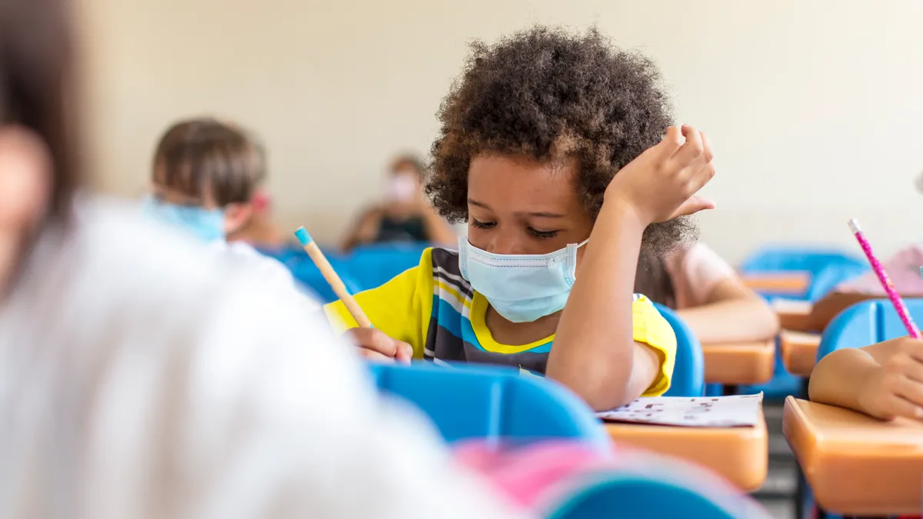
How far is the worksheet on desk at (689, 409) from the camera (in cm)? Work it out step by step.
Edge pixels: (596, 416), (759, 409)
Real size: about 16.6 cm
Size in pixels = sqrt((759 - 596)^2 + (416 - 409)^2) = 163 px
Focal length: about 960 px
Distance from the camera = focal length * real size / size in pixels = 960 * 16.6 / 163 = 97.8 cm
